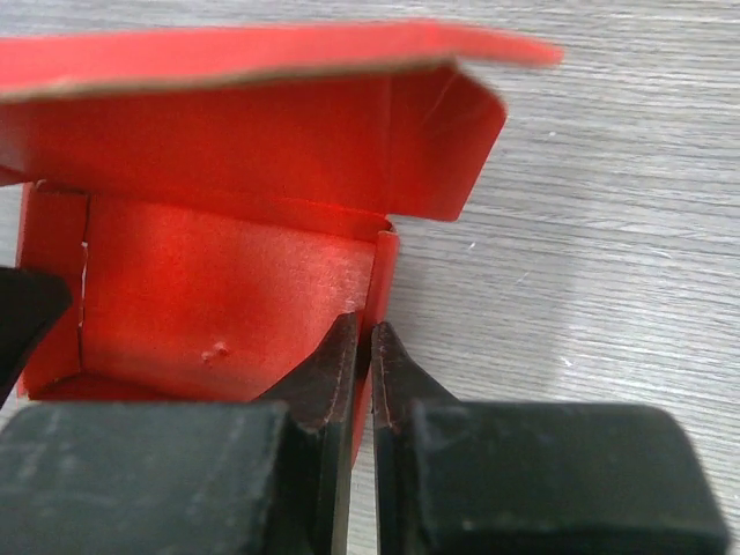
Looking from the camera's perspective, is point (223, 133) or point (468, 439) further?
point (223, 133)

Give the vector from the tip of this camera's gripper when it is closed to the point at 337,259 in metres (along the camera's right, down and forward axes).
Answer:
(-0.009, -0.024, 0.011)

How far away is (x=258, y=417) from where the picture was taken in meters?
0.039

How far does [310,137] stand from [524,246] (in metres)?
0.091

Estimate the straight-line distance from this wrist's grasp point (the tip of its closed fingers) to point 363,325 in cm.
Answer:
1.0

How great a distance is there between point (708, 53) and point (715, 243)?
6.6cm

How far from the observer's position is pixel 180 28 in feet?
0.616

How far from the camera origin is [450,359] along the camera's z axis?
0.164 meters

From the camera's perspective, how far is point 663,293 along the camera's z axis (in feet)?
0.503

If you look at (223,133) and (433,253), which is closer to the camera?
(223,133)

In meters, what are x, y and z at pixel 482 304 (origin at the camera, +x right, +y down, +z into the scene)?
(0.040, 0.010, 0.163)

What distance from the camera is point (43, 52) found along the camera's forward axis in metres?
0.075

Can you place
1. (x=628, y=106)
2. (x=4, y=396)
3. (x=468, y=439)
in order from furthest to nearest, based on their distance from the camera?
1. (x=628, y=106)
2. (x=4, y=396)
3. (x=468, y=439)

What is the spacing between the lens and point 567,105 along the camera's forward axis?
0.530ft

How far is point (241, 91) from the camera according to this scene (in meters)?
0.088

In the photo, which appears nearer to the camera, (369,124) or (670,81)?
(369,124)

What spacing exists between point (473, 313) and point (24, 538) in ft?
0.481

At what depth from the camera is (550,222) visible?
6.32 inches

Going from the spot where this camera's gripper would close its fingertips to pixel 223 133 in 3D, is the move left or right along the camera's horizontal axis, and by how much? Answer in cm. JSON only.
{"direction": "left", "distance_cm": 3.2}

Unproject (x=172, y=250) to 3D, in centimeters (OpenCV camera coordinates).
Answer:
(-7.6, -1.0, 17.2)

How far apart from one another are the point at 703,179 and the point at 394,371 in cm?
13.3

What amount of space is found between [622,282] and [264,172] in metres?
0.125

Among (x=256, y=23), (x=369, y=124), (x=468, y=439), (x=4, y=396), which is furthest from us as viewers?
(x=256, y=23)

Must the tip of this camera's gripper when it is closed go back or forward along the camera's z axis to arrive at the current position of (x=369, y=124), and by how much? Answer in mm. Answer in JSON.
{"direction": "back", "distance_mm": 51}

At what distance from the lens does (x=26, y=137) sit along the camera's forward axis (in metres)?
0.111

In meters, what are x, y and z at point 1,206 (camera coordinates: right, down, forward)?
(-0.163, -0.031, 0.197)

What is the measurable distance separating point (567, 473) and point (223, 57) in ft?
0.253
